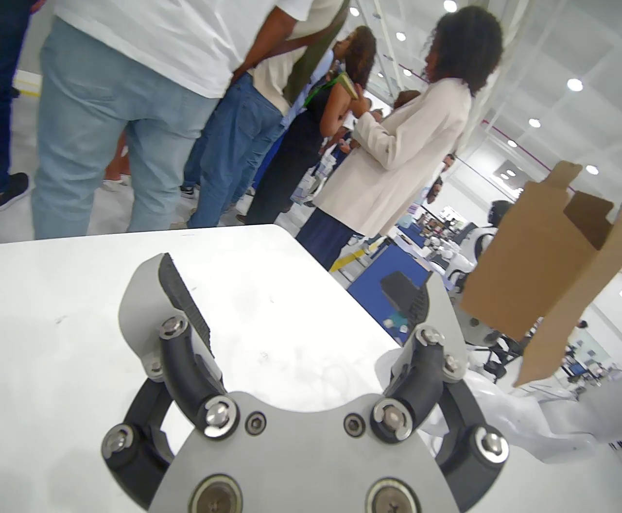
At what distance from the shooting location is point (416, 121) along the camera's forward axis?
2.689 ft

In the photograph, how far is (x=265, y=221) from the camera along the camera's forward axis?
6.104 ft

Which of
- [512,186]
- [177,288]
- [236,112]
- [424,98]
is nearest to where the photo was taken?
[177,288]

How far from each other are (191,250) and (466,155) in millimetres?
7355

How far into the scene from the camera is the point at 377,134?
86.5cm

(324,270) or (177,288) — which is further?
(324,270)

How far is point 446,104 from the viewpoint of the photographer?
31.16 inches

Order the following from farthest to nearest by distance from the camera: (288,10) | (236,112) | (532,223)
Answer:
(236,112)
(288,10)
(532,223)

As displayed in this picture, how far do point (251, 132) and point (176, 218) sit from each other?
2.633ft

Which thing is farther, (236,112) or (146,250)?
(236,112)

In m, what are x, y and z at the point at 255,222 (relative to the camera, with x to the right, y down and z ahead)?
(-0.379, -0.319, 1.863)

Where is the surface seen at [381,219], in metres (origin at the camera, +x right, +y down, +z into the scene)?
(0.353, -0.193, 1.043)

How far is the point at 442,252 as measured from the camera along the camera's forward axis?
2053 mm

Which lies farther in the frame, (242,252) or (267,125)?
(267,125)

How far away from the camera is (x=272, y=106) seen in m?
1.047

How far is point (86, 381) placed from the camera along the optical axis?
0.228 meters

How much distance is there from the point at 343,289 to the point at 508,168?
22.935 ft

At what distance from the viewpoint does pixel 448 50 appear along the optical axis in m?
0.763

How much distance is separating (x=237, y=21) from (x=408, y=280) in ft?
2.248

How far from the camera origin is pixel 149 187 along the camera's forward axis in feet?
2.408

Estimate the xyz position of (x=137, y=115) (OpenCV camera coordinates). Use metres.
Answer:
(-0.419, -0.371, 0.559)

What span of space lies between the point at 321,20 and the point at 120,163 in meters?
1.337

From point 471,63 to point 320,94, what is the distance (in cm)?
86.9
